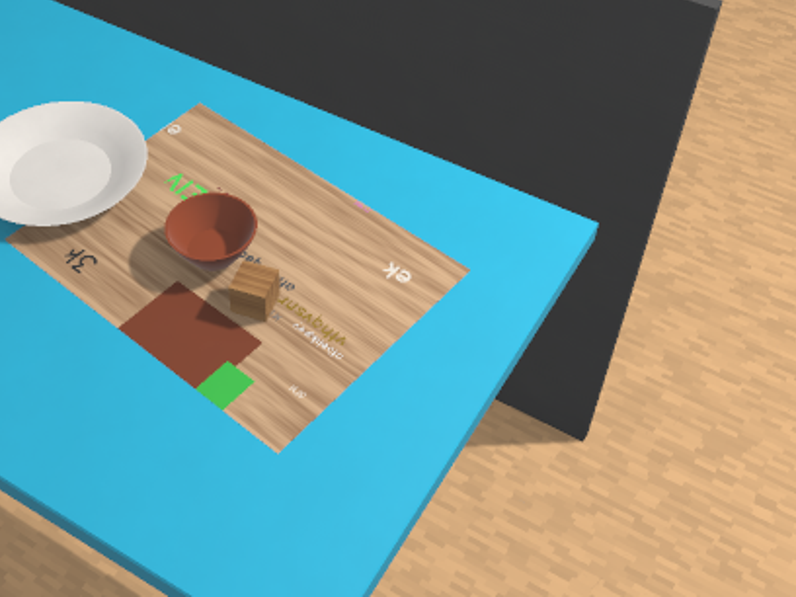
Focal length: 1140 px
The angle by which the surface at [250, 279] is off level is 0 degrees.
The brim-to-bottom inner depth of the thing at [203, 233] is 35 millimeters.
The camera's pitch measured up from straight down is 39 degrees.
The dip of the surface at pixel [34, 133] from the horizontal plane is 25 degrees.
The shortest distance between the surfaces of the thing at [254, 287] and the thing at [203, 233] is 9 millimeters.
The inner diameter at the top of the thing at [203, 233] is 90 millimeters.
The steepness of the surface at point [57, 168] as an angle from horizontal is 0 degrees.
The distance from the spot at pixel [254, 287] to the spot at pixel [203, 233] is 121 millimeters.
